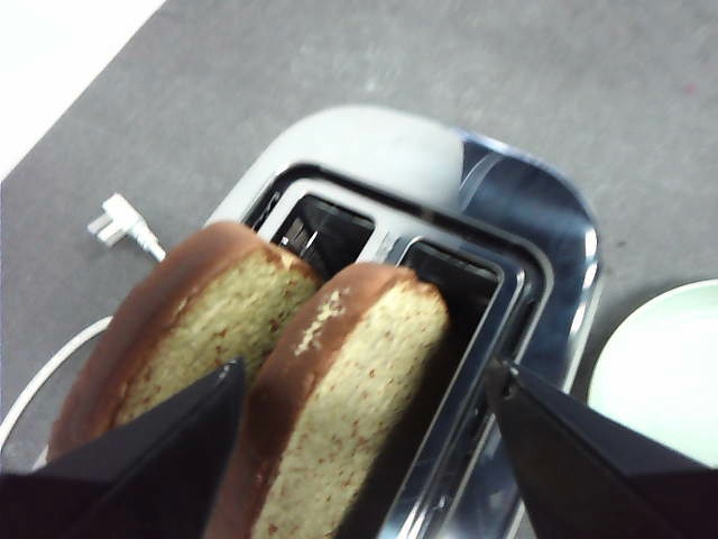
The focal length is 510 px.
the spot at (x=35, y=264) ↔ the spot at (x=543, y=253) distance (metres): 0.45
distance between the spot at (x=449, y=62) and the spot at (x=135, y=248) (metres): 0.33
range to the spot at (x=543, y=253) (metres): 0.19
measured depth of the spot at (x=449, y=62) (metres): 0.47
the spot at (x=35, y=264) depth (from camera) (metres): 0.45
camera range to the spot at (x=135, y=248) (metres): 0.44
